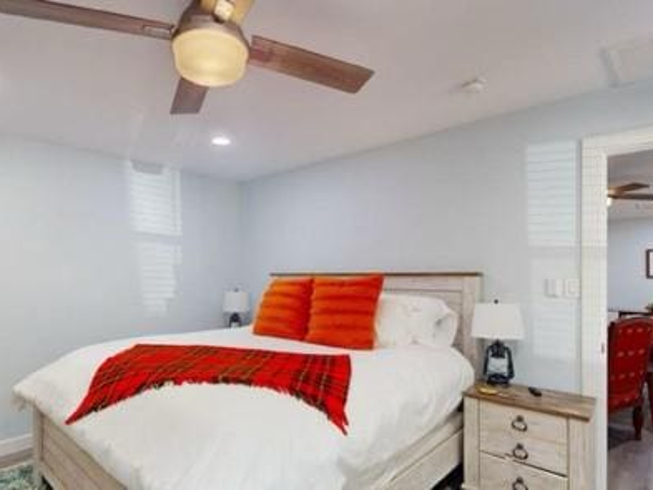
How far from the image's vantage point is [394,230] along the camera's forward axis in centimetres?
346

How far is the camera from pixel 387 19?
1.78 meters

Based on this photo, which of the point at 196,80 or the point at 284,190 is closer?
the point at 196,80

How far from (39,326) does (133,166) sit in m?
1.51

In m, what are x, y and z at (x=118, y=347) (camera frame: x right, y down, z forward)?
(-1.20, 0.59, 2.39)

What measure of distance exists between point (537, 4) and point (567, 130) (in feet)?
3.70

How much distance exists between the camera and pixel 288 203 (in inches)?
169

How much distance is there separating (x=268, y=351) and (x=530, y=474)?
145 cm

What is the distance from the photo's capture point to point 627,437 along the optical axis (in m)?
3.61

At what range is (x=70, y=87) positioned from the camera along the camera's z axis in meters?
2.28

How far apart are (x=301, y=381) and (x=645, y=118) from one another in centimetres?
224

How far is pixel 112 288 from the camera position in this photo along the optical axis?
3.52 m

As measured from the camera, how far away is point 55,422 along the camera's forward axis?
6.51ft

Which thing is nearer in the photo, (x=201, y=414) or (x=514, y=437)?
(x=201, y=414)

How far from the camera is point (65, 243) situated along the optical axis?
3260 millimetres

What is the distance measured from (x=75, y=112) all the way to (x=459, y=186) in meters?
2.58

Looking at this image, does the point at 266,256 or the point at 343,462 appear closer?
the point at 343,462

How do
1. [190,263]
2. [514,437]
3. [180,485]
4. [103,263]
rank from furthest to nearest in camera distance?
[190,263] → [103,263] → [514,437] → [180,485]

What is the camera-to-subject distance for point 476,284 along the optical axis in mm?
2900

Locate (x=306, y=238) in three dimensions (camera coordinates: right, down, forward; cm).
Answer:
(-21, -6, 411)

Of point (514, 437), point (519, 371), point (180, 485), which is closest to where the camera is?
point (180, 485)

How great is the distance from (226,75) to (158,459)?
131 centimetres

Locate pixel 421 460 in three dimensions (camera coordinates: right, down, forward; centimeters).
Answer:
(45, 105, 216)
